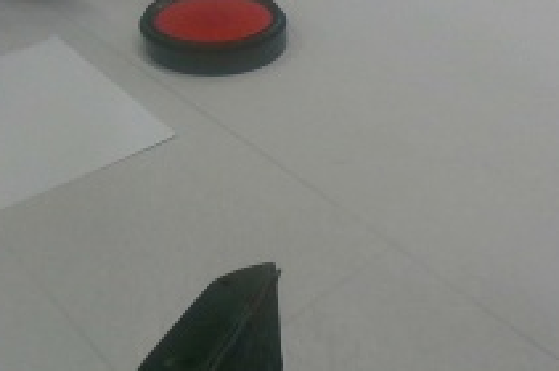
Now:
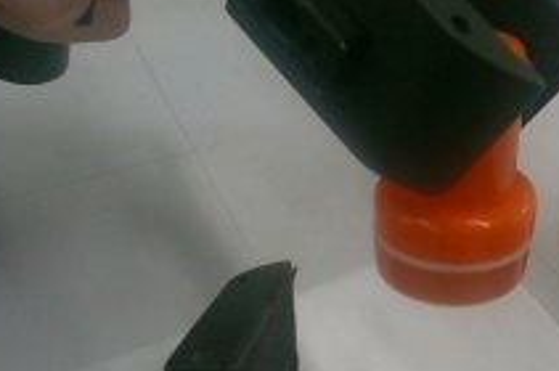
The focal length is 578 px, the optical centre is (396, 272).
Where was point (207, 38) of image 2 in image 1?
out of view
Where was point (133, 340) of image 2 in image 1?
out of view
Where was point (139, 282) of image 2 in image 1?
out of view
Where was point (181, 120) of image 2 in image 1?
out of view
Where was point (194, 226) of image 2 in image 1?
out of view
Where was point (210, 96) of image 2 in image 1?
out of view
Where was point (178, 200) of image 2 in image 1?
out of view
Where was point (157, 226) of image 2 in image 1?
out of view
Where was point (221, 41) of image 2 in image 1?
out of view
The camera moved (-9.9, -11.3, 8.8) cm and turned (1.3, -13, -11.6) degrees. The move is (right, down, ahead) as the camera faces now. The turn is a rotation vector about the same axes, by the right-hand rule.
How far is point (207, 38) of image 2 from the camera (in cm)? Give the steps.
Match in image 1: out of view, so can't triangulate
Estimated depth ≈ 30.8 cm
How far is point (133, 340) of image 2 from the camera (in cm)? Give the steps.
Match in image 1: out of view, so can't triangulate
Estimated depth ≈ 17.7 cm
